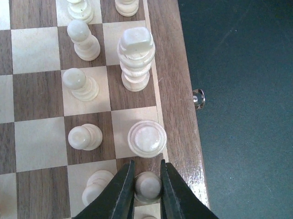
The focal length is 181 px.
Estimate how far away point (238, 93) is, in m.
0.150
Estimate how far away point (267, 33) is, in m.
0.158
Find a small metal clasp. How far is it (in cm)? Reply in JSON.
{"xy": [199, 98], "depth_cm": 12.9}
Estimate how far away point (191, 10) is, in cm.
15.5
